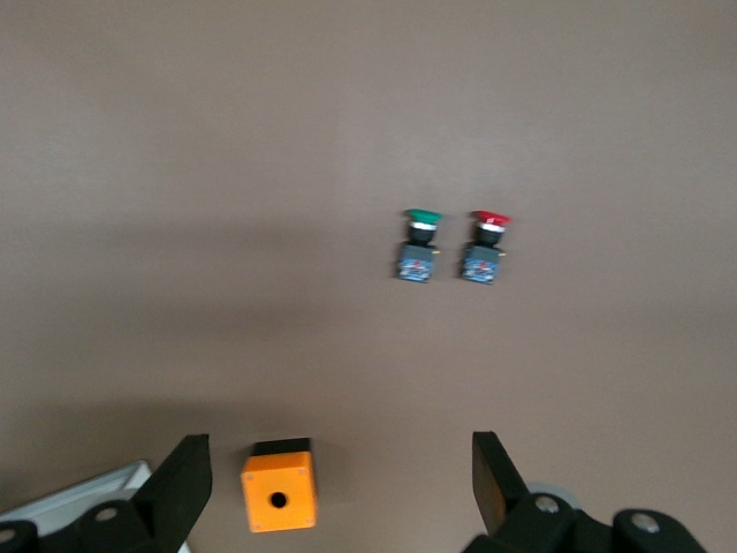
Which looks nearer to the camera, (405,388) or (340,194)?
(340,194)

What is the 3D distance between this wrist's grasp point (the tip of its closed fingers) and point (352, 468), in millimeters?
443

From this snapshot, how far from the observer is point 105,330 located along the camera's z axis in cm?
52.4

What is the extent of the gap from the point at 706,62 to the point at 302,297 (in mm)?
520

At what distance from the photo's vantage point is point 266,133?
0.49 metres

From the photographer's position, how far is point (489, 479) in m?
0.12

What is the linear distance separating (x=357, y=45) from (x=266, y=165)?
161 millimetres

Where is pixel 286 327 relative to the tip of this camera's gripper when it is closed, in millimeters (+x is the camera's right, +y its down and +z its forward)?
(-90, -1, 366)

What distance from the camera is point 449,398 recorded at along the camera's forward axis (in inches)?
21.75

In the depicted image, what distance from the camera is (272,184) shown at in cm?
49.8

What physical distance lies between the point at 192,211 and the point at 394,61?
10.89 inches

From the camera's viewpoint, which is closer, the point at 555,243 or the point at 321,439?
the point at 555,243

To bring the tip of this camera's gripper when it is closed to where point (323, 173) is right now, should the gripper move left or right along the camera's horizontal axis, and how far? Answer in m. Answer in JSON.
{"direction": "left", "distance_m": 0.043}

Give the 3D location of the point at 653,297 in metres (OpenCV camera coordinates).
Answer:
(0.341, 0.024, 0.535)

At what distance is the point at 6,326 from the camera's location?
51.8 centimetres

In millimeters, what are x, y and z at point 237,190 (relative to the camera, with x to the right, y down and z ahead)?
(-150, -98, 499)

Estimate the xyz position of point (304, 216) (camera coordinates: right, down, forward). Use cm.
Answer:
(-7.6, -7.1, 50.6)

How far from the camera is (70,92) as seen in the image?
474mm

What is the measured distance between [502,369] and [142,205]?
18.28 inches

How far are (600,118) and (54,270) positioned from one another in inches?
25.35

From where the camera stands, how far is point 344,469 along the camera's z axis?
1.861ft

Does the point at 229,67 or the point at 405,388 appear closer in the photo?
the point at 229,67

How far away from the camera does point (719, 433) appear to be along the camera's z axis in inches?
22.51

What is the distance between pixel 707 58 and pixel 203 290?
62.1 centimetres

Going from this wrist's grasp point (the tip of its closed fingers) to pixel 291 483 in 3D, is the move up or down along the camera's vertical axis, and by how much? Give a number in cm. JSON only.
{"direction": "down", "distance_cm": 17.1}
